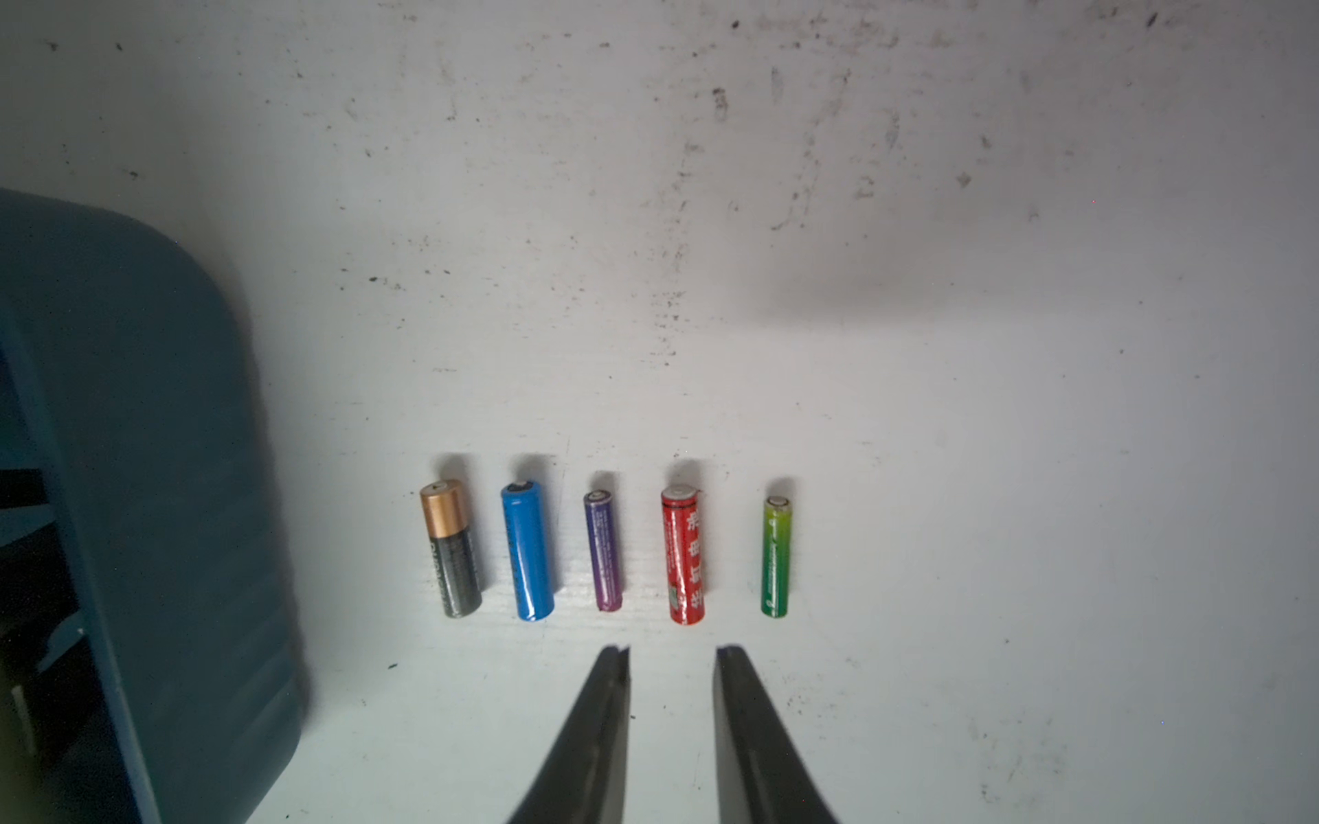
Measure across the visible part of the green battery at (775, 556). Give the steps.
Actual size ≈ 4.4 cm
Edge pixels: (774, 617), (778, 496)
Size in pixels = √((778 - 774)² + (617 - 496)²) = 121 px
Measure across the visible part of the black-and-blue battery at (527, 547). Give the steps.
Actual size ≈ 5.0 cm
Edge pixels: (520, 481), (536, 620)
Size in pixels = √((536 - 520)² + (620 - 481)²) = 140 px
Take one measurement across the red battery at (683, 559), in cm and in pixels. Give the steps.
Actual size ≈ 5.0 cm
Edge pixels: (678, 484), (688, 624)
Size in pixels = √((688 - 678)² + (624 - 484)²) = 140 px
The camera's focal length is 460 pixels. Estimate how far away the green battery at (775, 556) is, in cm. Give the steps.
Depth = focal length · actual size / size in pixels = 460 · 4.4 / 121 = 16.7 cm
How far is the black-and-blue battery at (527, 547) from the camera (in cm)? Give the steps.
Depth = focal length · actual size / size in pixels = 460 · 5.0 / 140 = 16.4 cm
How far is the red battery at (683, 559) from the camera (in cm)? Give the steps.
Depth = focal length · actual size / size in pixels = 460 · 5.0 / 140 = 16.4 cm
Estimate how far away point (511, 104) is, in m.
0.144
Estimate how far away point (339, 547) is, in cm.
18.3
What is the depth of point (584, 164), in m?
0.148
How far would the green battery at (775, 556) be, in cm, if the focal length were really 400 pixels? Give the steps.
Depth = focal length · actual size / size in pixels = 400 · 4.4 / 121 = 14.5 cm
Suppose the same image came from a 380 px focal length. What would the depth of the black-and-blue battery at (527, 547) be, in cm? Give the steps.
Depth = focal length · actual size / size in pixels = 380 · 5.0 / 140 = 13.6 cm
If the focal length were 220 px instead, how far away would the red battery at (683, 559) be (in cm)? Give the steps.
Depth = focal length · actual size / size in pixels = 220 · 5.0 / 140 = 7.9 cm
